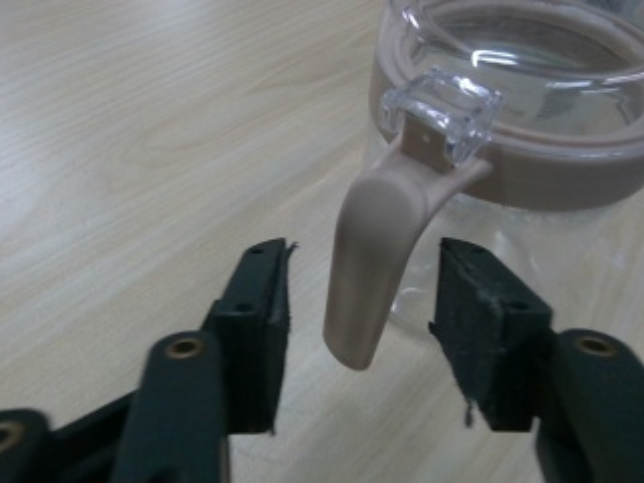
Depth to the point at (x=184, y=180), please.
approximately 21.8 cm
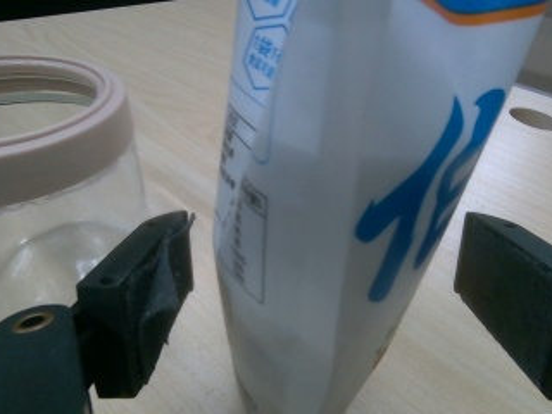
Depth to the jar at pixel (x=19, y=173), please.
approximately 10.5 cm
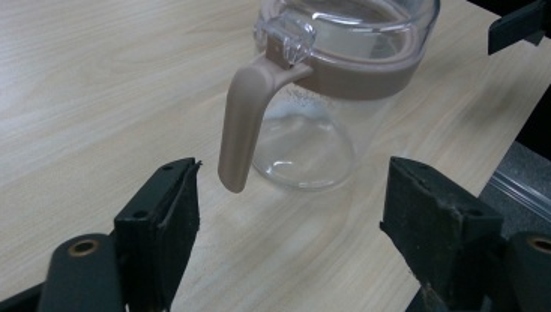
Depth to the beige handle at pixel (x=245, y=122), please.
approximately 13.2 cm
